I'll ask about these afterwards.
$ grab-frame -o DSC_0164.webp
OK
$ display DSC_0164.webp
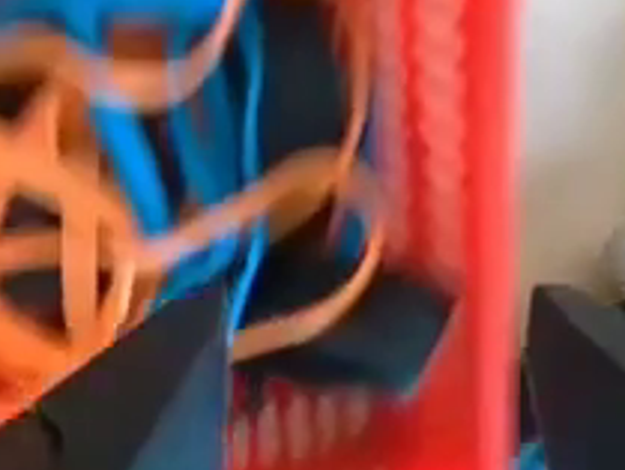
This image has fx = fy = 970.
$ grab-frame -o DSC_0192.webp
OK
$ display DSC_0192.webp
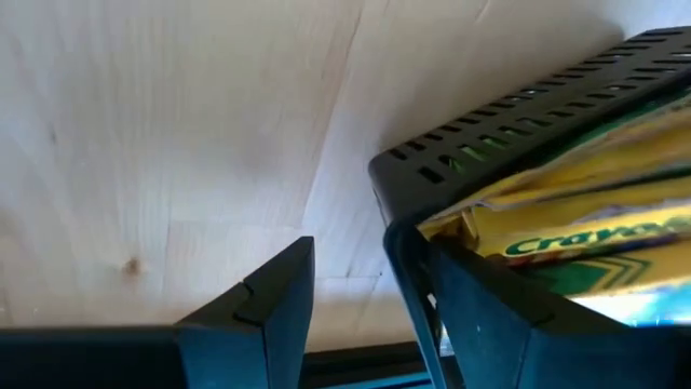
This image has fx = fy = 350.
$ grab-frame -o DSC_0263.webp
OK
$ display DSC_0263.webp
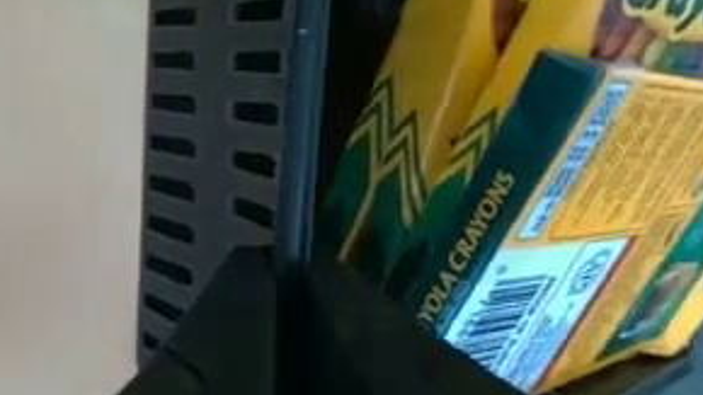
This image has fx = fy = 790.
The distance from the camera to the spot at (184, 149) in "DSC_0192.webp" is 0.110 m.
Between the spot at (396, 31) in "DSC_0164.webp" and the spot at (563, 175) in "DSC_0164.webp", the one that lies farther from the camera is the spot at (563, 175) in "DSC_0164.webp".
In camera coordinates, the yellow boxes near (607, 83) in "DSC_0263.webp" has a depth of 0.121 m.
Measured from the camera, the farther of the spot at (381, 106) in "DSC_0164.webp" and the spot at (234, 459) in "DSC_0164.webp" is the spot at (234, 459) in "DSC_0164.webp".
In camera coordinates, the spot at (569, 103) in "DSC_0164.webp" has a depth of 0.211 m.
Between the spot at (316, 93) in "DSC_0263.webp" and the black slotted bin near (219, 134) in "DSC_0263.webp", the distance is 0.026 m.
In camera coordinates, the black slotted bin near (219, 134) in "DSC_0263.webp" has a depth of 0.124 m.
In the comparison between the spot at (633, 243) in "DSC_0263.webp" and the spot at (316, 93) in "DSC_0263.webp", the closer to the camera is the spot at (316, 93) in "DSC_0263.webp".
